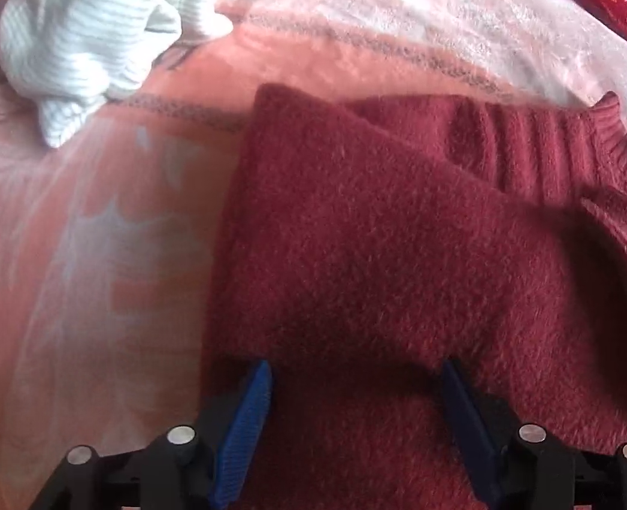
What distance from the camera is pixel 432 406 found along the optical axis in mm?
108

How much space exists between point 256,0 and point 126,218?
0.21 m

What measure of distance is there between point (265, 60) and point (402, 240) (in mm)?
158

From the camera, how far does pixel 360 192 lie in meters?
0.14

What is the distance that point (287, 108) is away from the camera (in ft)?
0.48

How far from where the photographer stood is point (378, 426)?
10.6 cm

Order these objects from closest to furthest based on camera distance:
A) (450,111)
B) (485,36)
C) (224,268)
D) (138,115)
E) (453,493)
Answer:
(453,493), (224,268), (450,111), (138,115), (485,36)

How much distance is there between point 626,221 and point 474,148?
3.54 inches

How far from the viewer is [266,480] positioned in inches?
3.94

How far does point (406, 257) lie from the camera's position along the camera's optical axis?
12.6cm

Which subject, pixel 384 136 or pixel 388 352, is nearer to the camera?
pixel 388 352

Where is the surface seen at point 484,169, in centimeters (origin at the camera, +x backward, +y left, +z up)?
(-15.8, -8.0, 4.1)

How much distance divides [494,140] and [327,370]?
0.465 feet

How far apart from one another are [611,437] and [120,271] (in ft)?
0.75

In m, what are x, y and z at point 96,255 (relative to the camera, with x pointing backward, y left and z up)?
(-0.159, 0.108, 0.000)

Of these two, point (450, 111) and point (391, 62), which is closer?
point (450, 111)

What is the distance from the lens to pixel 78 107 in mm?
175

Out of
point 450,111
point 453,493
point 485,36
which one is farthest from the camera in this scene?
point 485,36

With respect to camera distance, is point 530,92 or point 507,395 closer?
point 507,395

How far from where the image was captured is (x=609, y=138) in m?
0.18

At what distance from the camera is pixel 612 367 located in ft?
0.36

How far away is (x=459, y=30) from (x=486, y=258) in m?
0.22

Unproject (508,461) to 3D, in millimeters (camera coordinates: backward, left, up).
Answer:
(-63, -42, -46)
